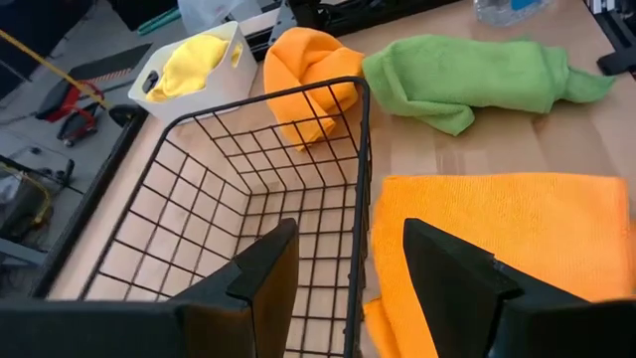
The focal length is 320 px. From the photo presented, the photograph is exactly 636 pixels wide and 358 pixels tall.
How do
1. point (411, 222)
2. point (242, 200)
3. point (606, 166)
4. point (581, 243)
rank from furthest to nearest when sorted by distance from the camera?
point (242, 200) > point (606, 166) > point (581, 243) > point (411, 222)

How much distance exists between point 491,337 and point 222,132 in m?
0.51

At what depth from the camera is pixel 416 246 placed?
0.310 ft

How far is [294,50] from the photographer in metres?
0.38

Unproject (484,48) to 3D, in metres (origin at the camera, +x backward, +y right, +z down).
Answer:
(-0.334, 0.172, -0.140)

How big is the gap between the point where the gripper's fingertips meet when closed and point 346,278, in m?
0.21

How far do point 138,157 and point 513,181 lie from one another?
58.2cm

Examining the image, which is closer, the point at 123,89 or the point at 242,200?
the point at 242,200

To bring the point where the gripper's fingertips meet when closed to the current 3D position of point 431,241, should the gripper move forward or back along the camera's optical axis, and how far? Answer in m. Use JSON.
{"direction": "back", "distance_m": 0.024}

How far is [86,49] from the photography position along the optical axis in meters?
4.53

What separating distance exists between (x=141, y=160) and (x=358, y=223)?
0.51m

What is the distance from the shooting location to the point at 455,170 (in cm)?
32.6

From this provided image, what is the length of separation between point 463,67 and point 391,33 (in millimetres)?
212

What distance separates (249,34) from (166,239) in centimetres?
43.1

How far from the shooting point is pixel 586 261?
0.22 metres

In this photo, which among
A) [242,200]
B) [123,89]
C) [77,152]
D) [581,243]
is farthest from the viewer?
[123,89]

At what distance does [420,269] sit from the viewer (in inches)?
3.64

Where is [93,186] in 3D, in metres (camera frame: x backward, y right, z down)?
(-0.553, -0.393, 0.007)

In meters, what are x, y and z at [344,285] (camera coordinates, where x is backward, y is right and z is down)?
(-0.301, 0.022, 0.096)

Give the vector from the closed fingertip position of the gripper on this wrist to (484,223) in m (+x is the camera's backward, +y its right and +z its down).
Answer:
(-0.146, 0.121, 0.013)

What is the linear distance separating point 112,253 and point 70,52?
5878 millimetres

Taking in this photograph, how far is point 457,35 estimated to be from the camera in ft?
1.44

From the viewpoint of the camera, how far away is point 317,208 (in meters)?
0.36

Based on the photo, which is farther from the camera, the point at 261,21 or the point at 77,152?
the point at 77,152

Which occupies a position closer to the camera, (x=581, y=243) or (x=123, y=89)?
(x=581, y=243)

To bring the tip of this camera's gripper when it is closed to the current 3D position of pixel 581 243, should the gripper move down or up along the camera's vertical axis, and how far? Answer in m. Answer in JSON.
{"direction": "down", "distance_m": 0.024}

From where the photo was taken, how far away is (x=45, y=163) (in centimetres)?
284.6
